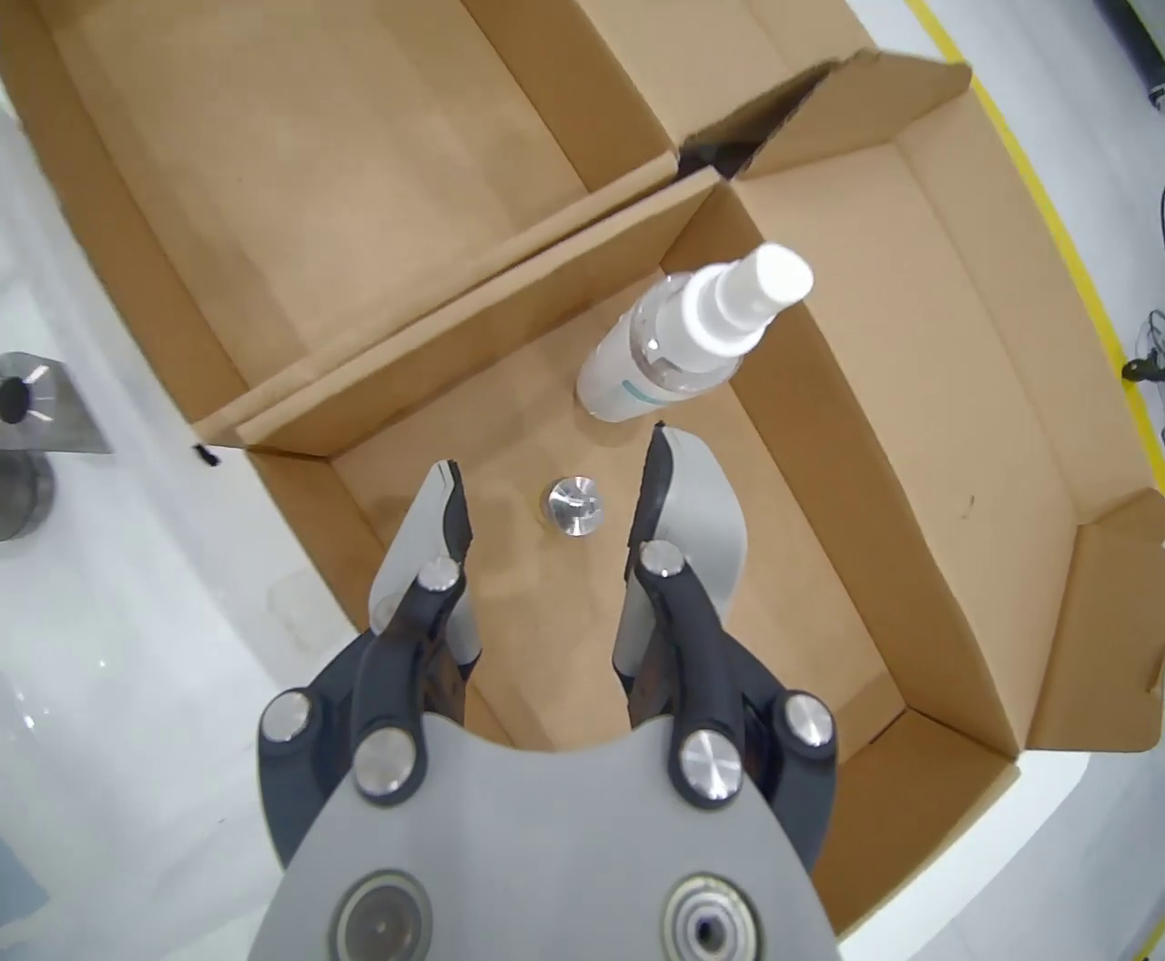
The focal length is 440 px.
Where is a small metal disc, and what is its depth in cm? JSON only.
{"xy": [571, 507], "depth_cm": 18.3}
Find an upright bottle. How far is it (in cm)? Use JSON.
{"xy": [677, 339], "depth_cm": 12.3}
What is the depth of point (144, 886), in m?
0.196
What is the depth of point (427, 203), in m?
0.220
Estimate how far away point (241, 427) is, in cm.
14.6
